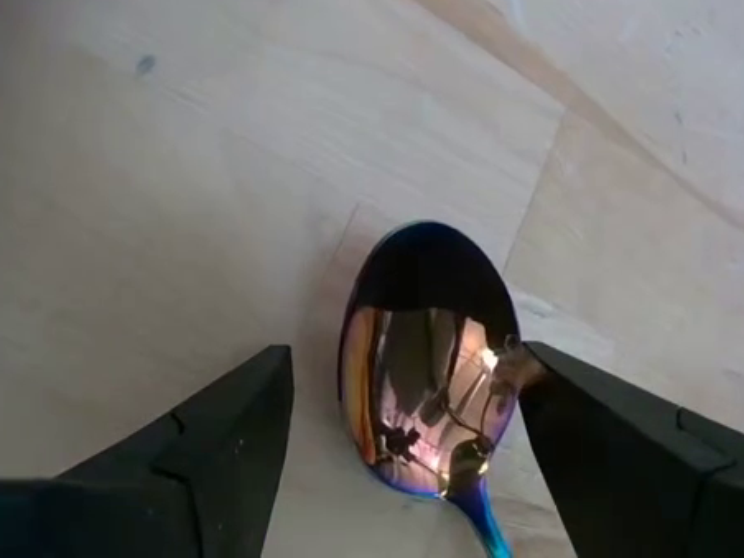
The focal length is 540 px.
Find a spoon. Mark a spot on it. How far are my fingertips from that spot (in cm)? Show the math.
Where the fingertips would meet: at (399, 360), depth ≈ 11.0 cm
Spoon: at (432, 359), depth ≈ 10.4 cm
Forward = object depth - fingertip depth = 10.4 - 11.0 = -0.6 cm
Right of the fingertips ≈ 0.6 cm
Down from the fingertips ≈ -0.1 cm
Straight-line distance = √(forward² + right² + down²) = √((-0.6)² + 0.6² + (-0.1)²) = 0.9 cm
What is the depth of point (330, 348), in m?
0.112
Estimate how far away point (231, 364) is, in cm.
10.6
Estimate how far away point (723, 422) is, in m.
0.150
